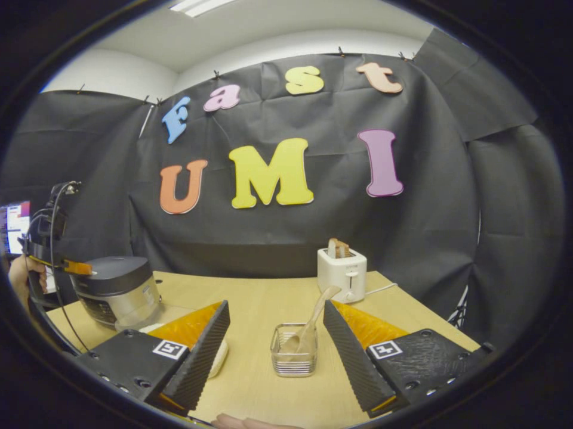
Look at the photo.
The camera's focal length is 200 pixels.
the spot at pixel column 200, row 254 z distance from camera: 86.8 cm
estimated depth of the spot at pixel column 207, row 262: 86.7 cm
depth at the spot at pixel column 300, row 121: 77.6 cm
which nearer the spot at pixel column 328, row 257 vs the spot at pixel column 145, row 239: The spot at pixel column 328, row 257
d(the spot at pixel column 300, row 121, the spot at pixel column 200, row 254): 83.9 cm
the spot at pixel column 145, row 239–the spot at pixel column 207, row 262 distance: 48.5 cm
